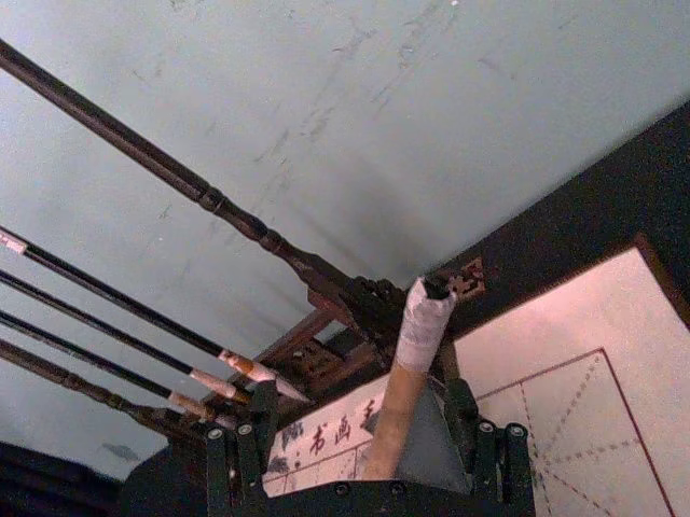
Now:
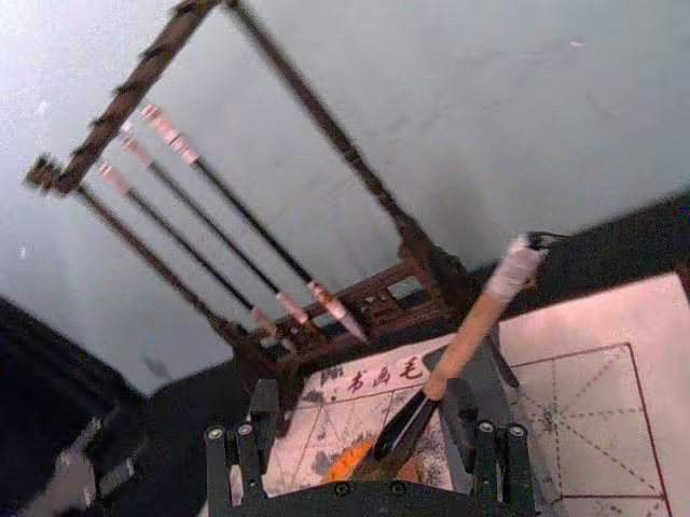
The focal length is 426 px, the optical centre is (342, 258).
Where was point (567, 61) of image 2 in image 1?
[450, 25]
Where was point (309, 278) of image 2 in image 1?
[219, 350]
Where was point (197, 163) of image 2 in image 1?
[33, 252]
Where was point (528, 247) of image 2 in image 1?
[430, 298]
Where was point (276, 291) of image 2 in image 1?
[188, 371]
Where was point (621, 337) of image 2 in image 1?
[592, 342]
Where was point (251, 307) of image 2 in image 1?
[169, 393]
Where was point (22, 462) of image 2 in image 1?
out of view
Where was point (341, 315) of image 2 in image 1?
[270, 379]
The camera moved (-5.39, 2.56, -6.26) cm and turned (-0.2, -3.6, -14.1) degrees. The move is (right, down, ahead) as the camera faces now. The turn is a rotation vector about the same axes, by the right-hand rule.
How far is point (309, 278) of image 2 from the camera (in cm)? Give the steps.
In image 1: (219, 350)
Lens distortion: small
Corrected for the turn = (219, 350) rotated by (0.2, 3.6, 14.1) degrees = (229, 318)
Disparity in x = 229 − 309 = -80 px
Pixels from centre = 229 − 342 = -113 px
Depth = (focal length × move right − pixels from centre × move ahead) / disparity = (426 × (-5.39) − (-113) × (-6.26)) / (-80) = (-2296.14 − 707.38) / (-80) = -3003.52 / (-80) = 37.5 cm
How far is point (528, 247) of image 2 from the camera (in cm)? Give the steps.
In image 1: (430, 298)
Lens distortion: small
Corrected for the turn = (430, 298) rotated by (0.2, 3.6, 14.1) degrees = (446, 321)
Disparity in x = 446 − 528 = -82 px
Pixels from centre = 446 − 342 = 104 px
Depth = (focal length × move right − pixels from centre × move ahead) / disparity = (426 × (-5.39) − 104 × (-6.26)) / (-82) = (-2296.14 − (-651.04)) / (-82) = -1645.1 / (-82) = 20.1 cm
